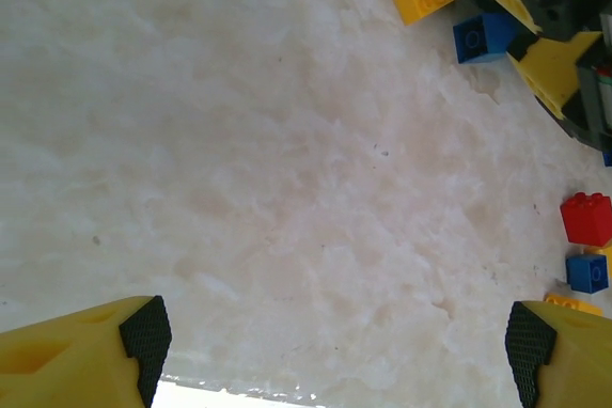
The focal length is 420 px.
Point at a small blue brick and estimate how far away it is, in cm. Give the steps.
Position in the image: (587, 269)
Opposite edges: (567, 273), (607, 273)
Size in pixels = 607 - 567 = 40 px
True size ≈ 3.9 cm
Depth = focal length · true size / size in pixels = 420 · 3.9 / 40 = 41.0 cm
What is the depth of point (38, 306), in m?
0.199
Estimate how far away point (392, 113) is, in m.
0.311
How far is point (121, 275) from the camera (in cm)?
21.7
